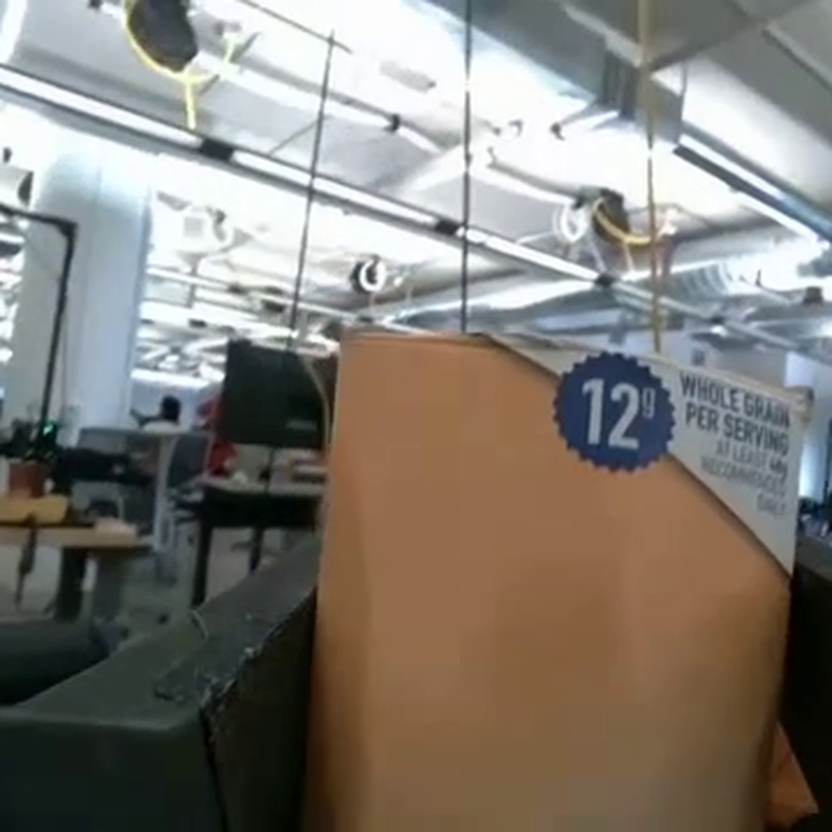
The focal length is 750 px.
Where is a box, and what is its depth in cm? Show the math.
Location: (567, 477)
Endpoints: (323, 576), (785, 616)
Apparent span = sqrt((785 - 323)**2 + (616 - 576)**2) = 464 px
Actual span ~ 5.1 cm
Distance from the camera = focal length * actual span / apparent span = 750 * 5.1 / 464 = 8.2 cm
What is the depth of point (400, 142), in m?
3.98
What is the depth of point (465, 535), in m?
0.07
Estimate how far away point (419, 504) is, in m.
0.07
